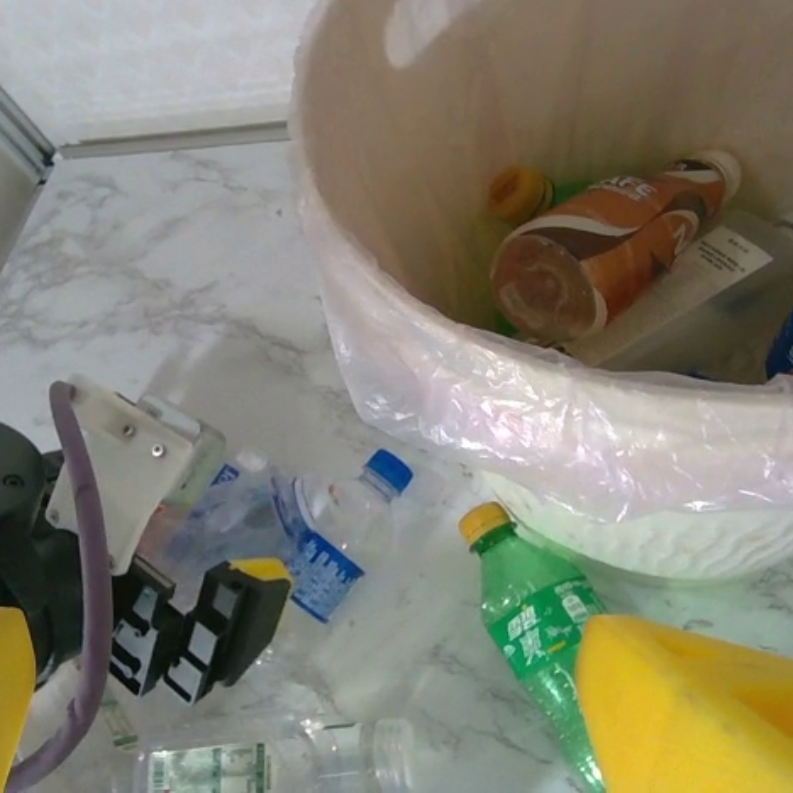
If a photographer sorted just the thin liner and the orange-brown bottle located at (607, 234) into near and far layers, would the orange-brown bottle located at (607, 234) go in the background or the foreground? -> the background
The thin liner lands on which side, right or left, if the image is flipped top-to-bottom? -> right
Is a right pan the correct fix for the thin liner being off-centre? -> yes
